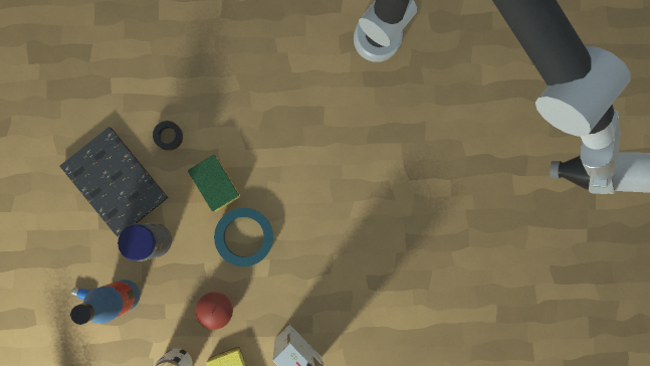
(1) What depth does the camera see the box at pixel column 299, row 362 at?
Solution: approximately 90.6 cm
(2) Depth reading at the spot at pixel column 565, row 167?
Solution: approximately 95.3 cm
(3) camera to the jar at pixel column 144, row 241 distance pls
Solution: approximately 93.2 cm
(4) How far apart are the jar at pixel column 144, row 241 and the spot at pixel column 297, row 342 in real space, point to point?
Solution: approximately 31.5 cm
